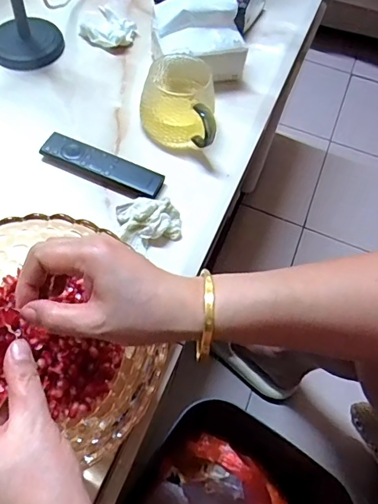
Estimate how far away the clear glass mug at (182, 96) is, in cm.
58.6
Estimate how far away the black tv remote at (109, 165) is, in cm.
56.4
